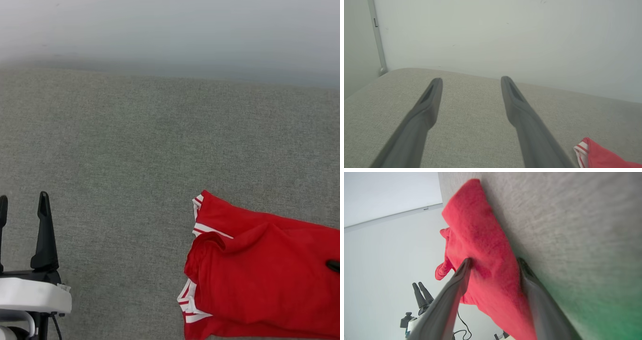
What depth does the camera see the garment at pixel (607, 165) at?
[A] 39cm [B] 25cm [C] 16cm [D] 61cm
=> B
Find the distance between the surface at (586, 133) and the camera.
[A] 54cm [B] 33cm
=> B
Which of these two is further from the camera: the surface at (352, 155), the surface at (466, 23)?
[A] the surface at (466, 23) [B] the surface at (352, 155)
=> A
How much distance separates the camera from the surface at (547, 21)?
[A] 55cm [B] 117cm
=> A
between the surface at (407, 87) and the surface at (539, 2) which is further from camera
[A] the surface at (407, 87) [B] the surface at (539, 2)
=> B
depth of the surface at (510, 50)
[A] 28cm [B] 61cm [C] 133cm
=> B
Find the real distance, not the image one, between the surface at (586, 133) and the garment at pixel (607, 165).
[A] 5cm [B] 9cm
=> B
